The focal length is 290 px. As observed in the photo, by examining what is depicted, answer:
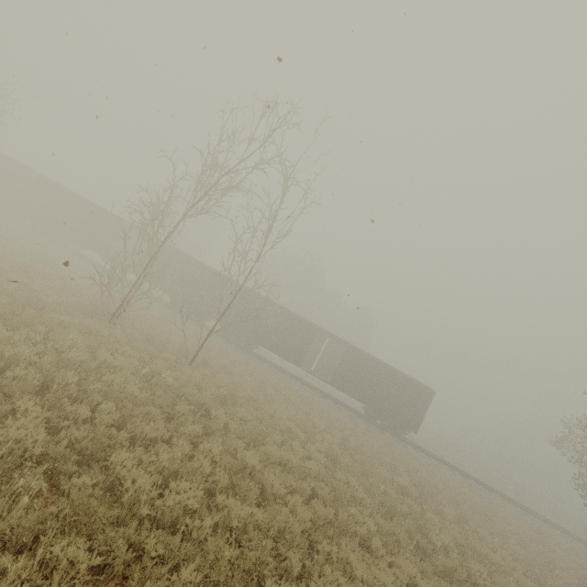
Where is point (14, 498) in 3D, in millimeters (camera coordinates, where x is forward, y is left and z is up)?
(4039, 3843, -2821)

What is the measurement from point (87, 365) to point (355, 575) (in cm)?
790

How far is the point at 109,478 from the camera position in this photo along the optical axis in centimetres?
492

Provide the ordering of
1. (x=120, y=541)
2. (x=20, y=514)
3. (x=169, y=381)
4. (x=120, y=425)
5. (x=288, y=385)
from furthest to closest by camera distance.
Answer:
(x=288, y=385) > (x=169, y=381) > (x=120, y=425) > (x=120, y=541) > (x=20, y=514)

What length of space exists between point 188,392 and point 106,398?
115 inches

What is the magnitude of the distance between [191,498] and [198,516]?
0.33m

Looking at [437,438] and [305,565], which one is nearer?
[305,565]

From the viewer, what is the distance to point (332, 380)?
78.9 feet

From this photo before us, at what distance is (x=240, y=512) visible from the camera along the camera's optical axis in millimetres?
5301

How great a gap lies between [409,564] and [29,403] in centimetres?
877

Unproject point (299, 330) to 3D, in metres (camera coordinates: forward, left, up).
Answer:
(24.69, -0.50, -3.12)

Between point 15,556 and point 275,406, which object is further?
point 275,406

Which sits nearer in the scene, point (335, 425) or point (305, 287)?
point (335, 425)

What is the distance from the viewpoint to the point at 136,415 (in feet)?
22.3

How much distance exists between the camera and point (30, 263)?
14484 millimetres

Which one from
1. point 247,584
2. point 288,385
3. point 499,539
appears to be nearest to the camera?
point 247,584

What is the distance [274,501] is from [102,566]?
4390mm

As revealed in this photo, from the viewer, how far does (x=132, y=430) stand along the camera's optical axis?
651 cm

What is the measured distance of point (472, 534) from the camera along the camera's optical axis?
11.8 metres

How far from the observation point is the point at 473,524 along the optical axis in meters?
12.5

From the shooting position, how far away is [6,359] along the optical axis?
6355 millimetres
